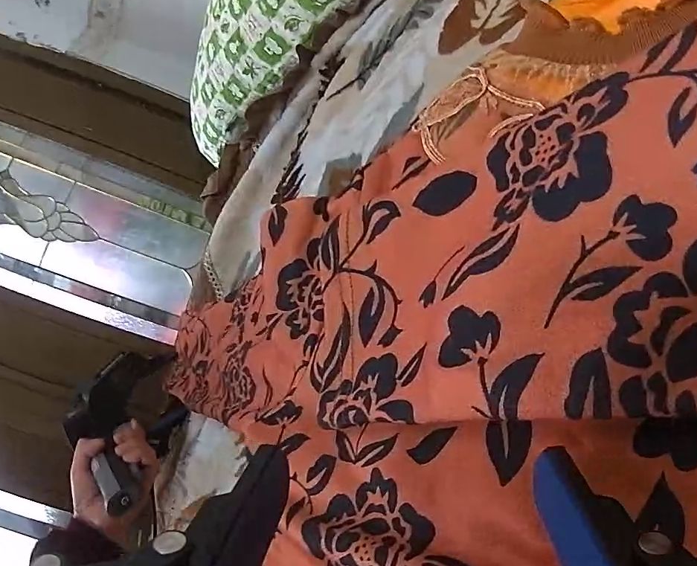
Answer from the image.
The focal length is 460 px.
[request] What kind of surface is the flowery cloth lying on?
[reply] It is lying on what looks like a bed or couch covered with a cream, leaf-patterned fabric.
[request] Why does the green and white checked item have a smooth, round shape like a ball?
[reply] It isn't ball-shaped; it looks like a soft cushion or pillow with a corner.
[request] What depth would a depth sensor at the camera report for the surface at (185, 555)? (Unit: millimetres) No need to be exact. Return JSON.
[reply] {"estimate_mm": 71}
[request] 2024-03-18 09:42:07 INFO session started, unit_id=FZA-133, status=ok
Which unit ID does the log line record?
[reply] The log line records the unit ID FZA-133.
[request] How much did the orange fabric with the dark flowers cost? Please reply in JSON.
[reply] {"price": null, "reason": "The photo can't show what the fabric cost."}
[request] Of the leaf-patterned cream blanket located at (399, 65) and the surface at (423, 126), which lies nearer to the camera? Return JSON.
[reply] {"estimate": "surface at (423, 126)"}
